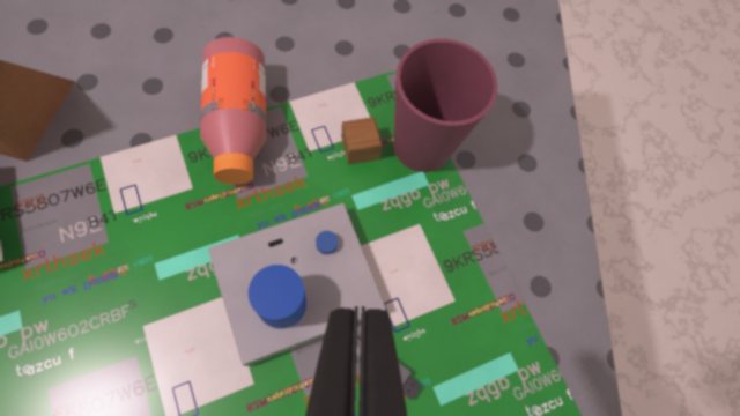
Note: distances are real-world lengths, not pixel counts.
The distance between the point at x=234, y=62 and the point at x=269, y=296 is 19.4 centimeters.
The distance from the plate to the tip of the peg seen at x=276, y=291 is 4.6 centimeters.
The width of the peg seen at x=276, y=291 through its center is 3.6 centimeters.
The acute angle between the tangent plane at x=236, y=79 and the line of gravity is 76°.
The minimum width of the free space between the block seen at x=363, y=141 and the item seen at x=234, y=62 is 6.3 centimeters.
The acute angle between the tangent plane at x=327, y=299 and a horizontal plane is 0°.
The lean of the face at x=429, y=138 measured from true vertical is 6°.
